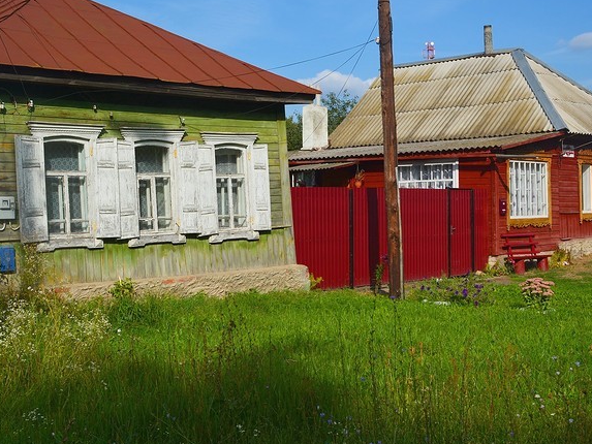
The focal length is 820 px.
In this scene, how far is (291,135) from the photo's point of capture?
53327mm

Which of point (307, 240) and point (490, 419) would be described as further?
point (307, 240)

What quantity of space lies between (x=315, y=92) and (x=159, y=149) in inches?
120

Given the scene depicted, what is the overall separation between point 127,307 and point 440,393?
6003mm

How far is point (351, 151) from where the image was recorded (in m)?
23.9

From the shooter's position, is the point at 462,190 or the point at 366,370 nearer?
the point at 366,370

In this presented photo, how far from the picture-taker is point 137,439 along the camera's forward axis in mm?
5394

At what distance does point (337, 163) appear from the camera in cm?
2113

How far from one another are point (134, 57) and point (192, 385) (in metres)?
7.96

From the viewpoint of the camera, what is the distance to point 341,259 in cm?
1578

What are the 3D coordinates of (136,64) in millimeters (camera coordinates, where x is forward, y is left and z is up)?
(12617, 2462, 2439)

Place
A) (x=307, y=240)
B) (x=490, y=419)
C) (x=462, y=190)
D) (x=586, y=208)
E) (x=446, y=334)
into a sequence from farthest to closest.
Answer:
(x=586, y=208), (x=462, y=190), (x=307, y=240), (x=446, y=334), (x=490, y=419)

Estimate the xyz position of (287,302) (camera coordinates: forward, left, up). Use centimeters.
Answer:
(1236, 12, -121)

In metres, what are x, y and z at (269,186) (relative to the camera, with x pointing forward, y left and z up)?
(14.29, 0.47, 0.62)

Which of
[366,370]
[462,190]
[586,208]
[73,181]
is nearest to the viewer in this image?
[366,370]

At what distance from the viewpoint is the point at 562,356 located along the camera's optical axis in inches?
298

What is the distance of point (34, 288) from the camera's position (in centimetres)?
1047

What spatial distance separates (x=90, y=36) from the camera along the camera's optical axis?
510 inches

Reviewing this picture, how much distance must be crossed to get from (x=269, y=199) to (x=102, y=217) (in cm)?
322

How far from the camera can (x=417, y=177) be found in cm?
2120

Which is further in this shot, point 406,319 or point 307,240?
point 307,240

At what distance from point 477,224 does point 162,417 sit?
15017mm

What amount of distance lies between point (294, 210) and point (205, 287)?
2626 millimetres
